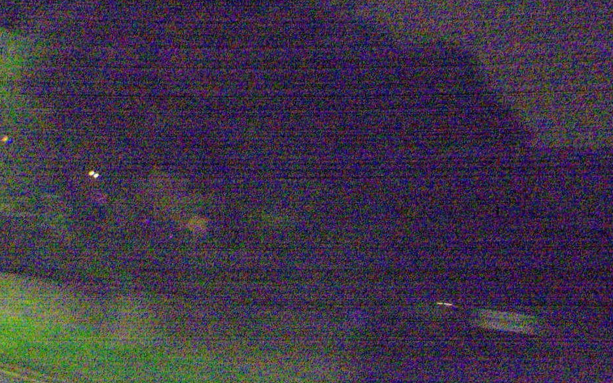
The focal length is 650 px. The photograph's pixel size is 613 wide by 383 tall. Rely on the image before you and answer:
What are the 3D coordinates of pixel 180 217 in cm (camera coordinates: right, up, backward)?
(-176, -34, -894)

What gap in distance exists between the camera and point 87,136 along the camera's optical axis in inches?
376

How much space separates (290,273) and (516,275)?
42.3 ft

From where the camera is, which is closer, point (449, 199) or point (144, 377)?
point (144, 377)

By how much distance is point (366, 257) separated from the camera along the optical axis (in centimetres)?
818

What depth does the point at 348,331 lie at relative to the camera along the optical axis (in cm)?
779

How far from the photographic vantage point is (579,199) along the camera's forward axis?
5257 cm

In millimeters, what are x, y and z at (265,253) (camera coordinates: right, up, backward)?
(-551, -781, -8461)

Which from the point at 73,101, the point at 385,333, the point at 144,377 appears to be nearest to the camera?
the point at 144,377

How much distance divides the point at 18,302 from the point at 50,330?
1887 mm

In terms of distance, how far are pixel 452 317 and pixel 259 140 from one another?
6.85m

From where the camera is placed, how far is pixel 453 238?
12.8 m

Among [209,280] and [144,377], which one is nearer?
[144,377]

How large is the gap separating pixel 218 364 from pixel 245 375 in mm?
537

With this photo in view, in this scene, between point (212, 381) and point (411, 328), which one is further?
point (411, 328)

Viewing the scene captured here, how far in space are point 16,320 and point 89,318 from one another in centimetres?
145

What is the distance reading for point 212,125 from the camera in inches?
320

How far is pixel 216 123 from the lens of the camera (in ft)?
25.2

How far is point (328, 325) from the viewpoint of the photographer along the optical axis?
7.93 meters

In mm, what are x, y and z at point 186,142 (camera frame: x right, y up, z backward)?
(-1766, 681, -9491)

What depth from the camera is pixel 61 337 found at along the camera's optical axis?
8693mm

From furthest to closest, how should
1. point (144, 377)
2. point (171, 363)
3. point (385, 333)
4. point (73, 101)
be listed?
point (73, 101) > point (385, 333) > point (171, 363) > point (144, 377)

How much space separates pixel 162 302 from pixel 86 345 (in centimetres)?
128
